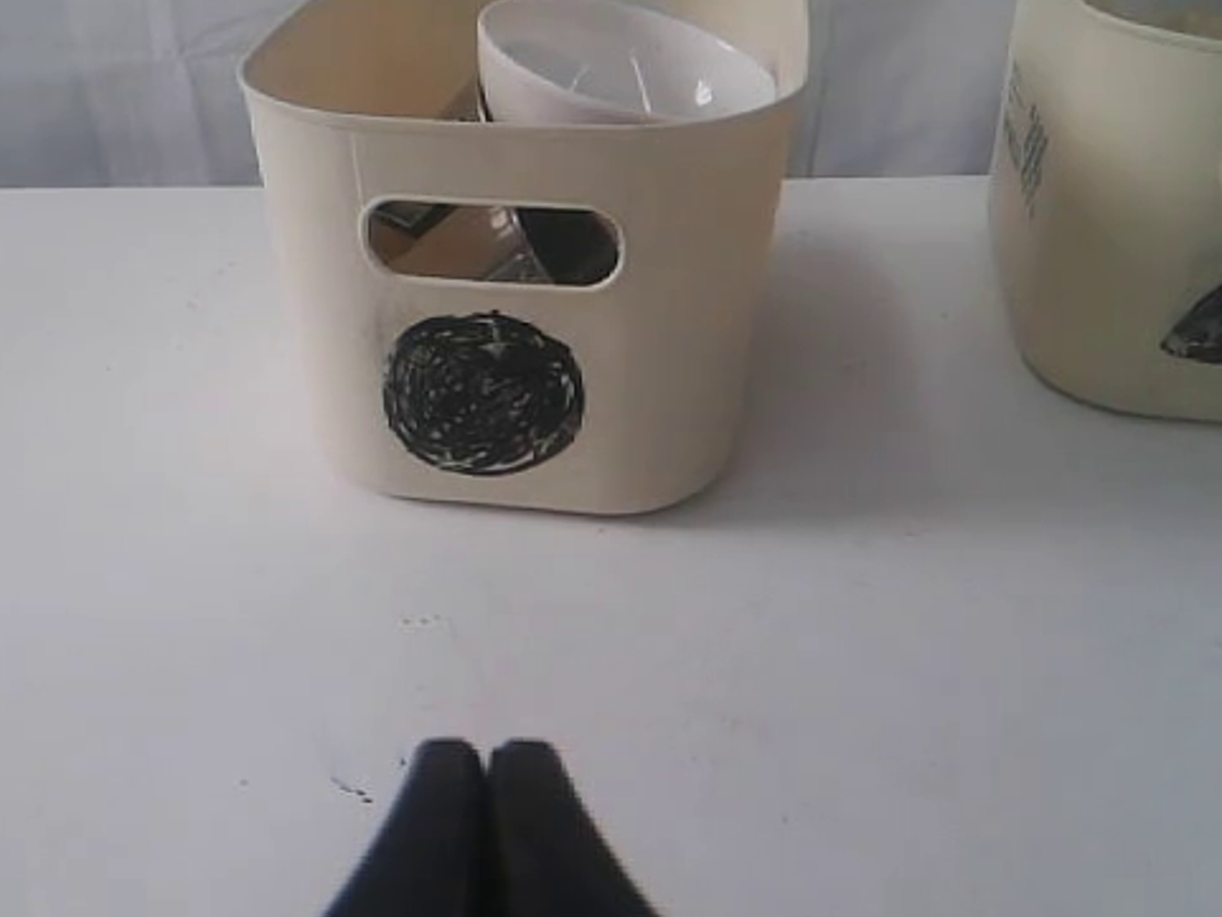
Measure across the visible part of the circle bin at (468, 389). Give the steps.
Real size ≈ 15.5 cm
Edges: (273, 228), (771, 228)
Size in pixels = 771 − 273 = 498 px
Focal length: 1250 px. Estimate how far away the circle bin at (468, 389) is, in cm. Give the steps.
Distance = focal length × real size ÷ size in pixels = 1250 × 15.5 ÷ 498 = 38.9 cm
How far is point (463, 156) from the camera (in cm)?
35.1
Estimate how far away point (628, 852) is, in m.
0.32
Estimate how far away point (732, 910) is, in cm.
30.2
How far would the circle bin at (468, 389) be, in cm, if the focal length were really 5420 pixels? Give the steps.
Distance = focal length × real size ÷ size in pixels = 5420 × 15.5 ÷ 498 = 168.7 cm
